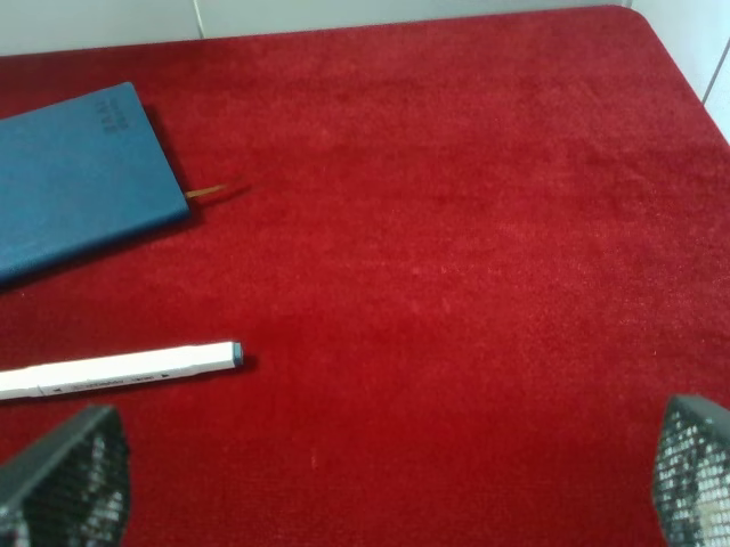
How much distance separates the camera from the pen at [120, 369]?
The camera sees the pen at [120, 369] at a depth of 40.4 cm.
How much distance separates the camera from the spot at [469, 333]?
The camera sees the spot at [469, 333] at a depth of 43.3 cm.
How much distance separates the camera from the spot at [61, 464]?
The camera sees the spot at [61, 464] at a depth of 9.7 cm.
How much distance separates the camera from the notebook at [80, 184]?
The camera sees the notebook at [80, 184] at a depth of 50.2 cm.
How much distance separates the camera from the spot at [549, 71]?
The camera sees the spot at [549, 71] at a depth of 61.4 cm.
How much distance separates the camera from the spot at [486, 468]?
The camera sees the spot at [486, 468] at a depth of 37.7 cm.
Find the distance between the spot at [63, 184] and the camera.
Relative to the camera, the spot at [63, 184] sits at a depth of 50.3 cm.
